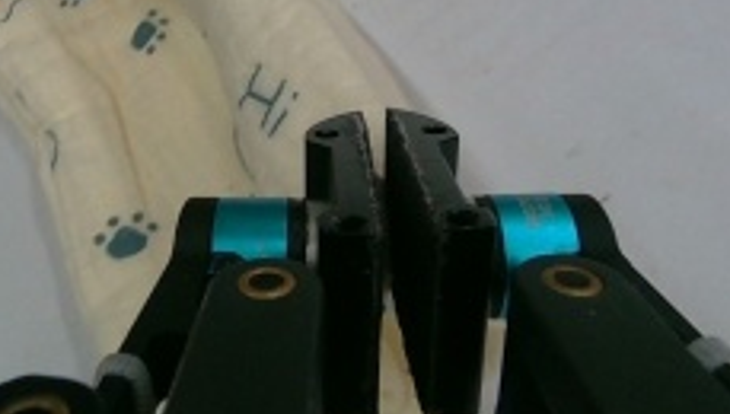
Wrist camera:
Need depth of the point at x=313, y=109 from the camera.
Roughly 16.9 centimeters from the viewpoint.

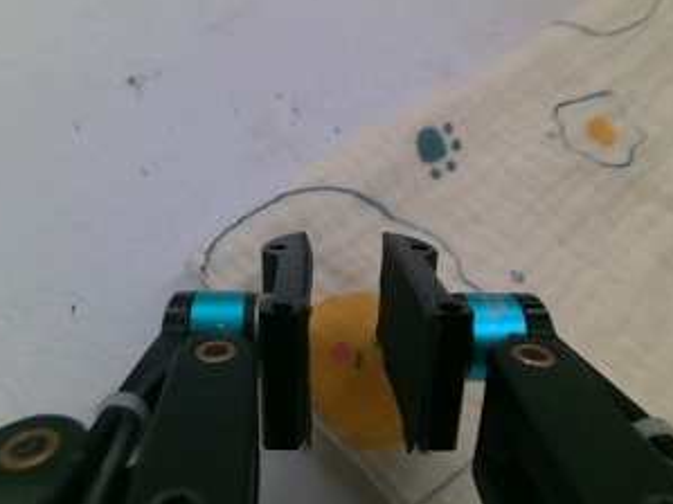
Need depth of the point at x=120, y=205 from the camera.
Roughly 14.0 centimeters from the viewpoint.

